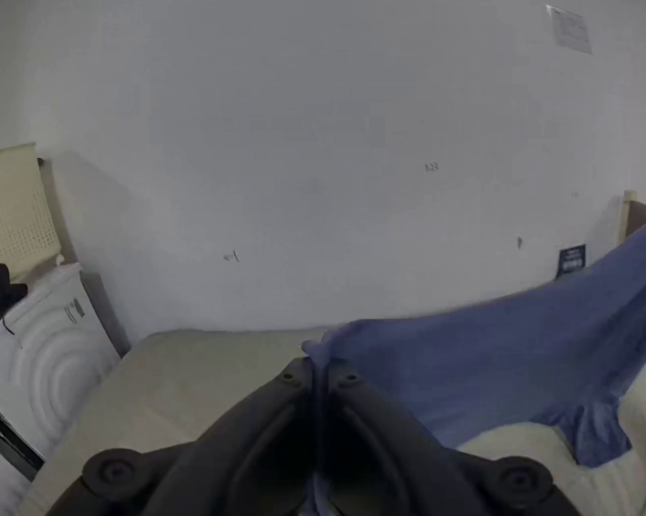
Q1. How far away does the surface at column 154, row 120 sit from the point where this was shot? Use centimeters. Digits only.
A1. 69.1

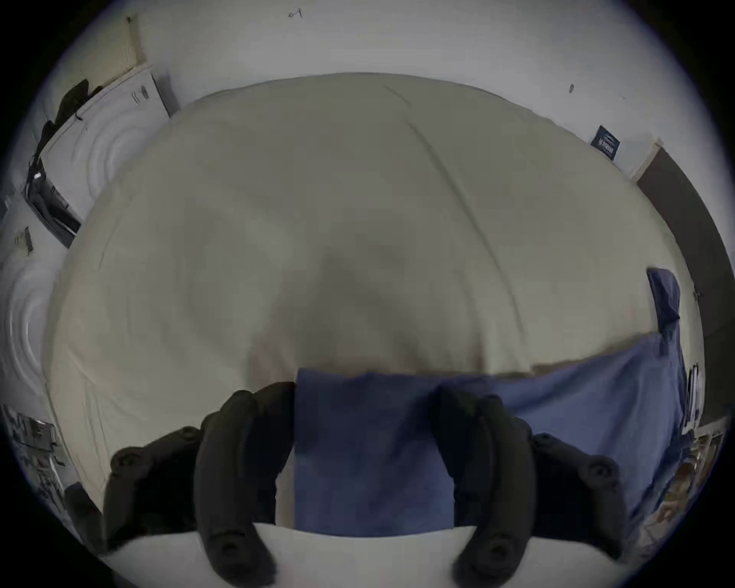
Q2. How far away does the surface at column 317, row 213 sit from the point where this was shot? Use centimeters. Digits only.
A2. 13.8

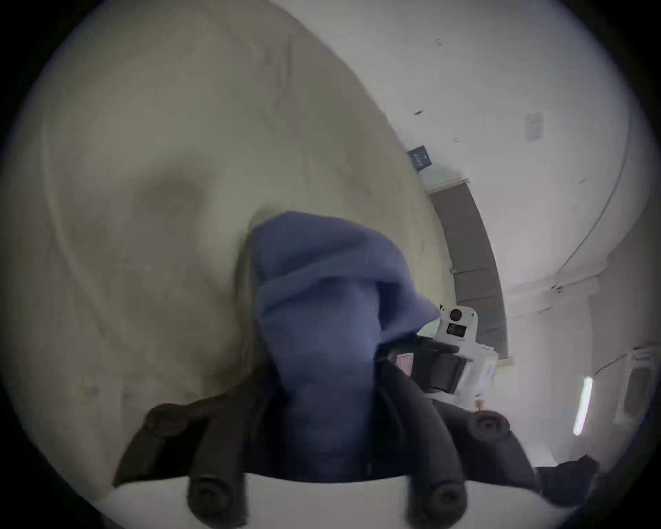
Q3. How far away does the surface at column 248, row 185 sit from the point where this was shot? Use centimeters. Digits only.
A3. 10.3

